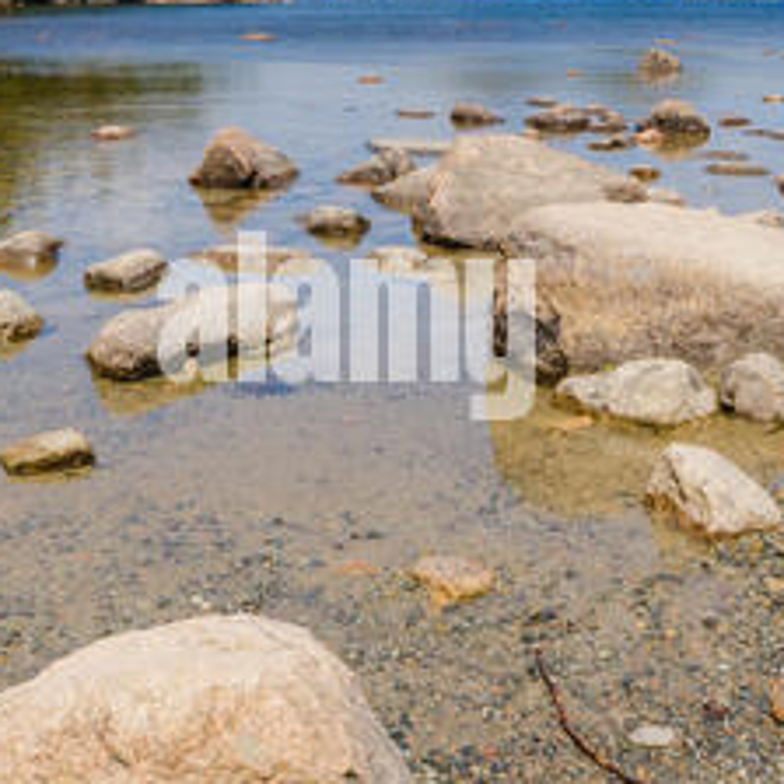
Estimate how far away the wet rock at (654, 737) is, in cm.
373.4
